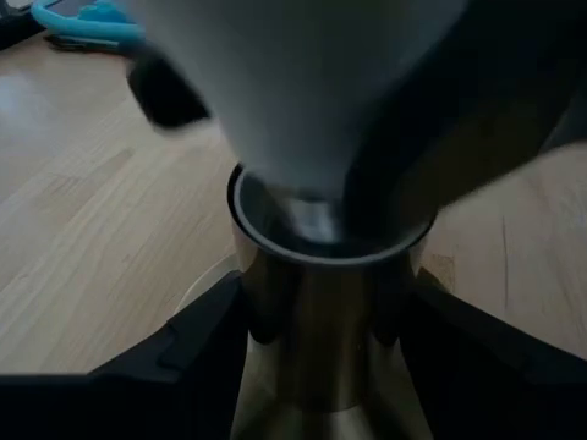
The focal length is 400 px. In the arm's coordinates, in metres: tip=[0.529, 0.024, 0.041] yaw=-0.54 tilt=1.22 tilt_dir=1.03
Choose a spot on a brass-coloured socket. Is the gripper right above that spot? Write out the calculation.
Brass-coloured socket: at (322, 319)
Where the gripper would land: (315, 364)
Gap right in the picture ≈ -0.003 m
Gap up in the picture ≈ -0.023 m (measured in the arm's xy plane; from this camera angle, the point appears above the landing spot)
Picture right, in the arm's axes = (cos(yaw), sin(yaw)) = (cos(-0.54), sin(-0.54)) = (0.858, -0.514)
Picture up, in the arm's axes = (-sin(yaw), cos(yaw)) = (0.514, 0.858)
Move = gap right × picture right + gap up × picture up = -0.003 × (0.858, -0.514) + (-0.023) × (0.514, 0.858) = (-0.014, -0.018) m
Goal = tip + move = (0.529, 0.024) + (-0.014, -0.018) = (0.515, 0.006) m
Distance to move = √((-0.014)² + (-0.018)²) = 0.023 m
Lined up (within 0.02 m)? 0.023 ≥ 0.02, so no
